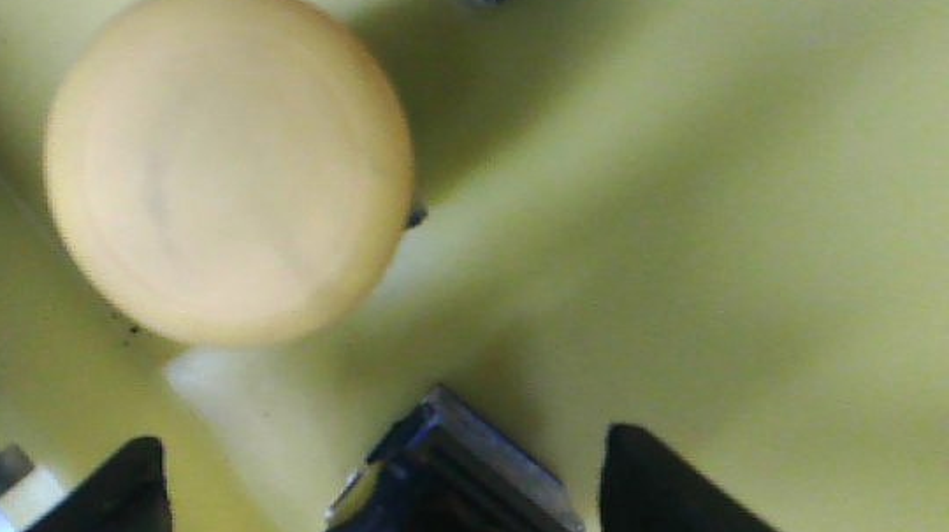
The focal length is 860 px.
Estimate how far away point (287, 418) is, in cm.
17.0
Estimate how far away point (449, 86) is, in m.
0.16
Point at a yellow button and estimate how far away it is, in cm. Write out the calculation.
Location: (232, 155)
Edge pixels: (46, 163), (412, 163)
Apparent size = 412 - 46 = 366 px
Real size ≈ 3.8 cm
Depth = focal length * real size / apparent size = 860 * 3.8 / 366 = 8.9 cm
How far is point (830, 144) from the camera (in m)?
0.16
